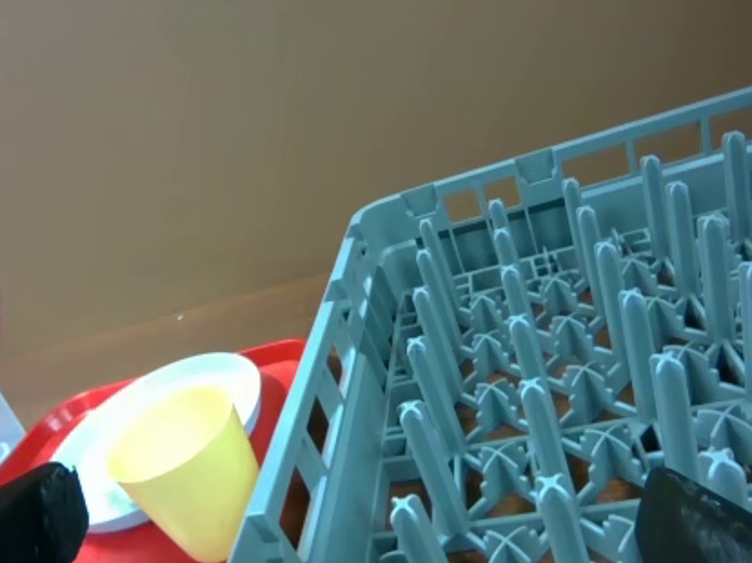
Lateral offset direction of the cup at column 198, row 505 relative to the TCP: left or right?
left
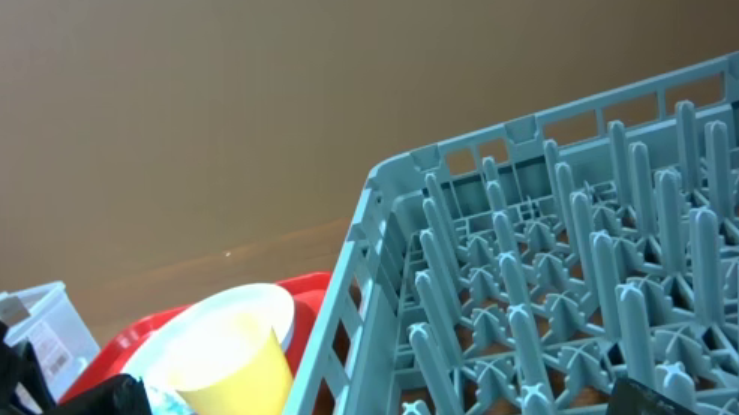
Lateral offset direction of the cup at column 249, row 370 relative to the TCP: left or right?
left
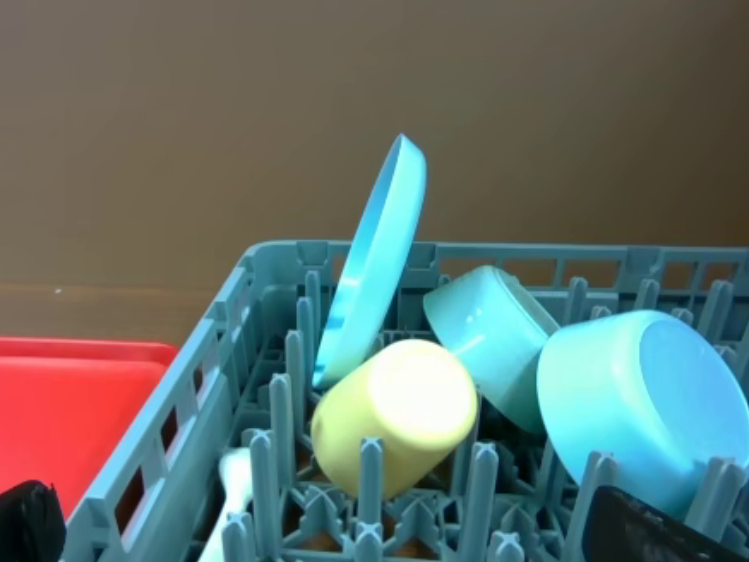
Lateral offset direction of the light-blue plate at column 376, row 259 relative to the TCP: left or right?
right
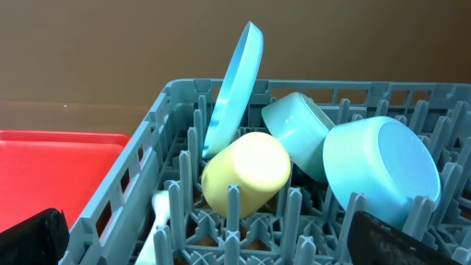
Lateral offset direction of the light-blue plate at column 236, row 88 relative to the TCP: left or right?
right
